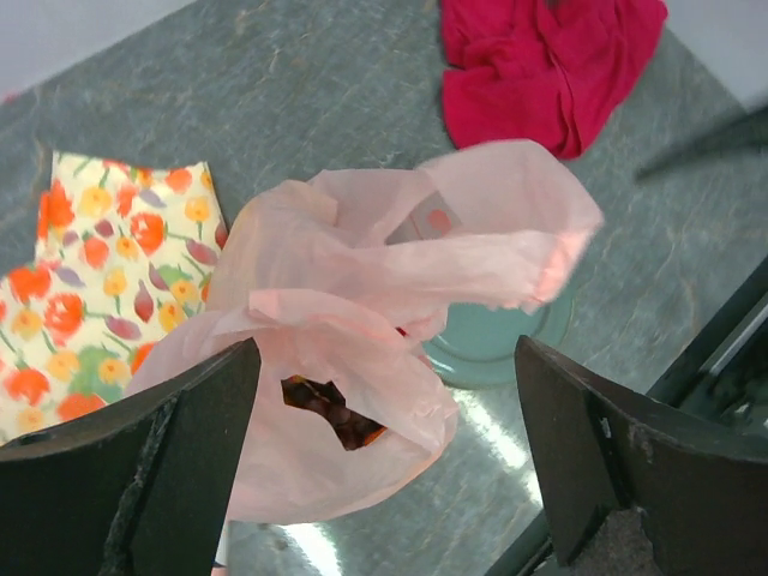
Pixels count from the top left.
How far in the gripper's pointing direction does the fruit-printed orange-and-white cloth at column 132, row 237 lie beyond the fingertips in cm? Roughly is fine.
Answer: 25
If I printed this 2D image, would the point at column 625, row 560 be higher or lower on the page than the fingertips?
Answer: Lower
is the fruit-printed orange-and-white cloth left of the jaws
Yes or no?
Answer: Yes
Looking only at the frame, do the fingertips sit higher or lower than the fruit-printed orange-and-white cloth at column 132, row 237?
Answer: Lower
